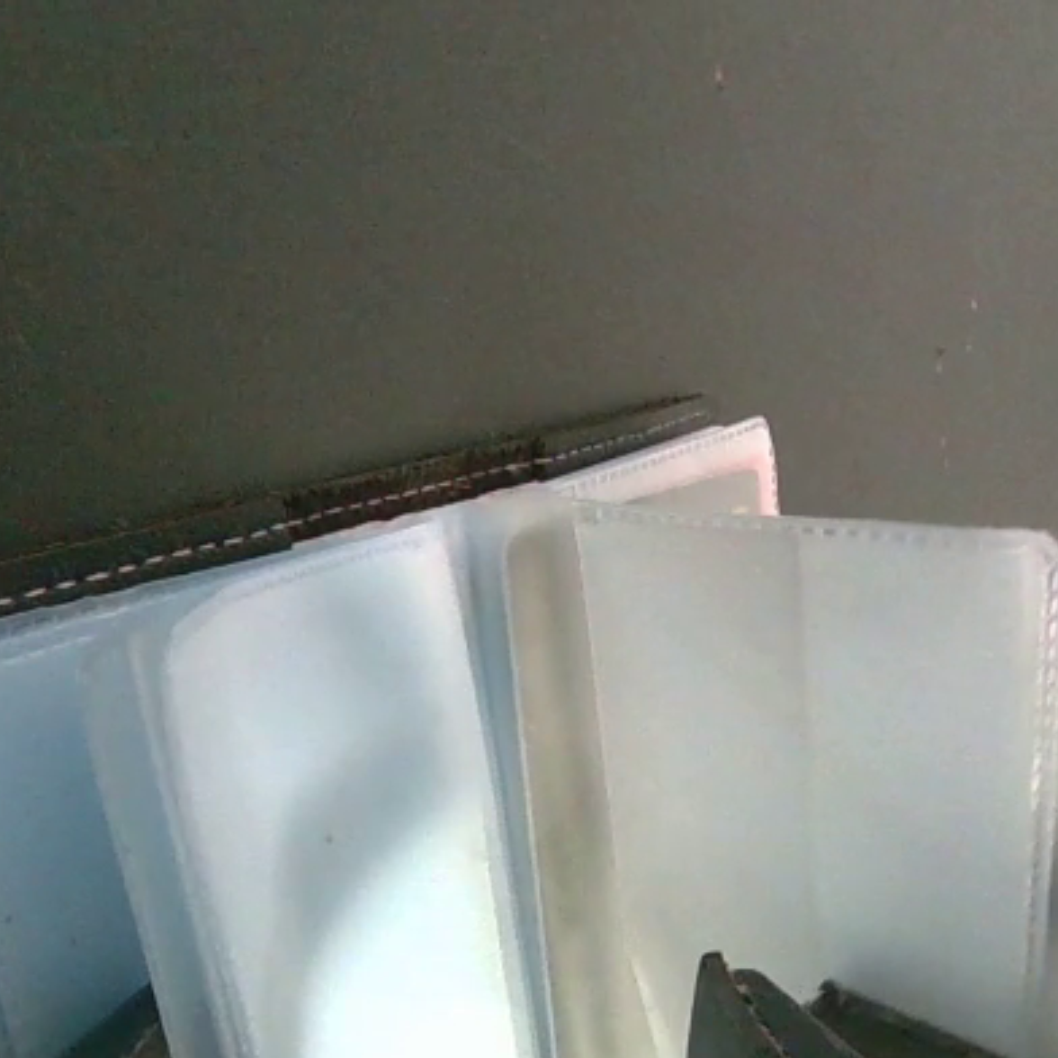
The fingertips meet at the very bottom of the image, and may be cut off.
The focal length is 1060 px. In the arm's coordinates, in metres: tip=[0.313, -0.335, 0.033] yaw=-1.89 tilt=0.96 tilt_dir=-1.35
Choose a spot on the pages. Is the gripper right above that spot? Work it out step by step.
Pages: at (371, 813)
Going straight down, the gripper lands at: (359, 991)
Error right in the picture ≈ 0.003 m
Error up in the picture ≈ 0.018 m
Picture right, in the arm's axes = (cos(yaw), sin(yaw)) = (cos(-1.89), sin(-1.89)) = (-0.314, -0.949)
Picture up, in the arm's axes = (-sin(yaw), cos(yaw)) = (0.949, -0.314)
Move = error right * picture right + error up * picture up = 0.003 * (-0.314, -0.949) + 0.018 * (0.949, -0.314) = (0.016, -0.008) m
Goal = tip + move = (0.313, -0.335) + (0.016, -0.008) = (0.329, -0.343) m
Distance to move = sqrt(0.016^2 + (-0.008)^2) = 0.018 m
Lined up (within 0.02 m)? 0.018 < 0.02, so yes
